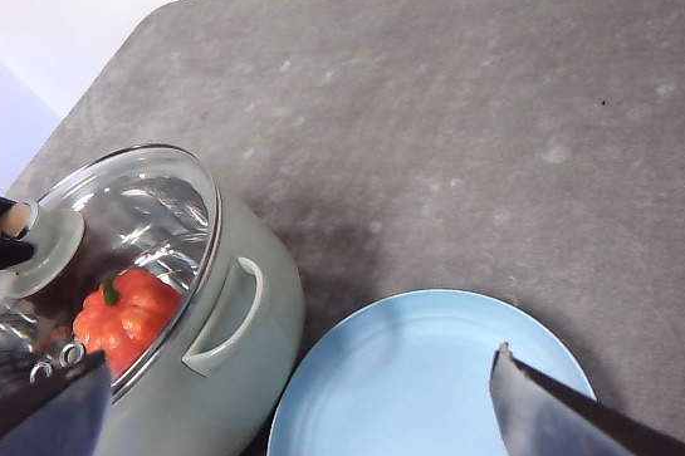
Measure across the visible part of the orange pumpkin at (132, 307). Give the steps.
Physical size ≈ 7.0 cm
Opposite edges: (88, 351), (160, 280)
Apparent size = √((160 - 88)² + (351 - 280)²) = 101 px
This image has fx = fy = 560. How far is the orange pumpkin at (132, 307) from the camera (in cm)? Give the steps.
Distance = focal length · physical size / apparent size = 560 · 7.0 / 101 = 38.8 cm
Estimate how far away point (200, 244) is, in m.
0.48
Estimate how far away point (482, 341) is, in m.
0.37
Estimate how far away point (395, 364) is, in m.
0.39
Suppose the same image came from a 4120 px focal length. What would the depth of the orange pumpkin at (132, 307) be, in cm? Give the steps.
Distance = focal length · physical size / apparent size = 4120 · 7.0 / 101 = 285.5 cm
